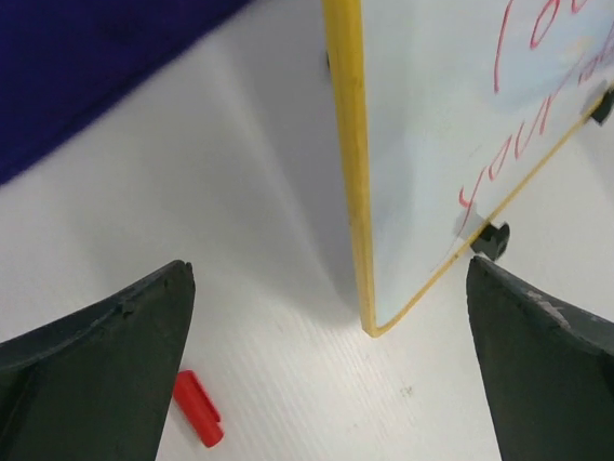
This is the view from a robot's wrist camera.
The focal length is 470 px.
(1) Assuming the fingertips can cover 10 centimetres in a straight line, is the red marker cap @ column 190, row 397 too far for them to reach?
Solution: yes
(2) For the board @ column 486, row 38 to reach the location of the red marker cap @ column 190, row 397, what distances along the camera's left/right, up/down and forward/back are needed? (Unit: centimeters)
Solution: 11.7 centimetres to the left, 14.5 centimetres down, 9.8 centimetres forward
